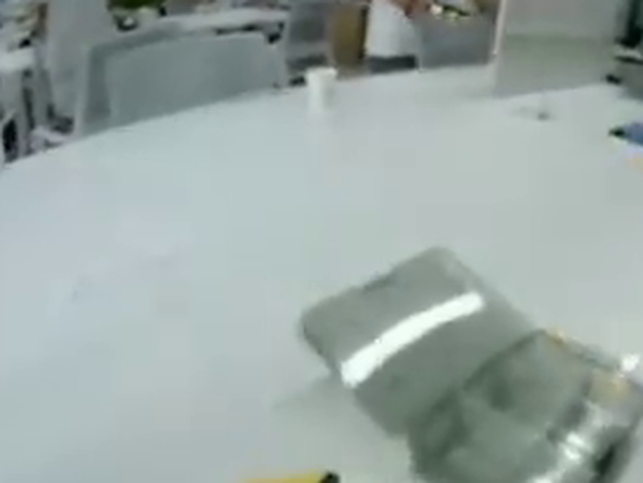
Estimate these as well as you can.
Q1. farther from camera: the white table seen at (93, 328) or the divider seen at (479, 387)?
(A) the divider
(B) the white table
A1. B

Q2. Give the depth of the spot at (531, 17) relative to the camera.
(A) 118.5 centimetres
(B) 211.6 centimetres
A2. A

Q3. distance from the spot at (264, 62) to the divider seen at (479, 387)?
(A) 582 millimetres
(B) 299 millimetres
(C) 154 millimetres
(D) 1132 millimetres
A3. D

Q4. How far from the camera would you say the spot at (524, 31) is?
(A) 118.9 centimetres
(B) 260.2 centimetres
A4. A

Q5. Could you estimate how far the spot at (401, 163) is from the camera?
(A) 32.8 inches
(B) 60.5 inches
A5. A

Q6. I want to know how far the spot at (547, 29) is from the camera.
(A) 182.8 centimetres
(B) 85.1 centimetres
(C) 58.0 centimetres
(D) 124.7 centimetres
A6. D

